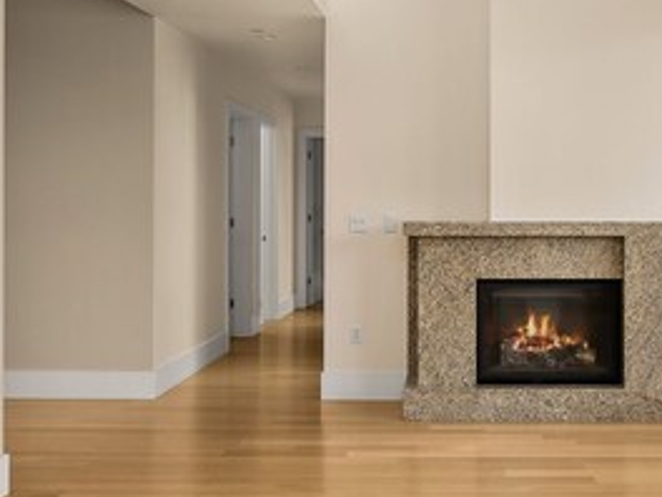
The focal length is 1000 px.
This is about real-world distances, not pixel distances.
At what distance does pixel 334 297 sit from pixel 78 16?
2411mm

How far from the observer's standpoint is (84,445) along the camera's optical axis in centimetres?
535

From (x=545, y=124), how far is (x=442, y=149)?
0.77 metres

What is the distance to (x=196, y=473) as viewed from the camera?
15.5ft

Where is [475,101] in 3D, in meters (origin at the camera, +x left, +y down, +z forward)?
(-0.91, -0.92, 6.18)

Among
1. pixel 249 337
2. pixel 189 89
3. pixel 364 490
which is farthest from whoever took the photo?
pixel 249 337

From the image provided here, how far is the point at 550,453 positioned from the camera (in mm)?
4928

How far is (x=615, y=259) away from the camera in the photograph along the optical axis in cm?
568

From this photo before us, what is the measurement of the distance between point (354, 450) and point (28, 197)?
2.87 m

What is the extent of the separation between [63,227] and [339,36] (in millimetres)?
2118

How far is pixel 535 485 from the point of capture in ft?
14.2

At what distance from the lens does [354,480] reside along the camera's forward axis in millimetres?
4506

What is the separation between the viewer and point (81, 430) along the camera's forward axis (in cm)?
571

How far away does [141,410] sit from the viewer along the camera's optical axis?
6.21 m

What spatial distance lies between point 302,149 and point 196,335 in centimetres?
443

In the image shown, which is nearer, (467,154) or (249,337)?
(467,154)

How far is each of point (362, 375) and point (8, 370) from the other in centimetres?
223

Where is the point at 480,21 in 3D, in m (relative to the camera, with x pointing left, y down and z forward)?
(-0.94, -1.43, 6.18)

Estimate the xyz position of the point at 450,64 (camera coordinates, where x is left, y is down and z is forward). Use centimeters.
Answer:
(-75, -116, 618)

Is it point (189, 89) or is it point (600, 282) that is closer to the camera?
point (600, 282)

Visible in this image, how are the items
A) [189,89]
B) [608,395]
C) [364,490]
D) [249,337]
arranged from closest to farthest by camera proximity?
[364,490]
[608,395]
[189,89]
[249,337]

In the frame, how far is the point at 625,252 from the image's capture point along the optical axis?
5.61 metres

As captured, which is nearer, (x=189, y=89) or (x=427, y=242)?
(x=427, y=242)
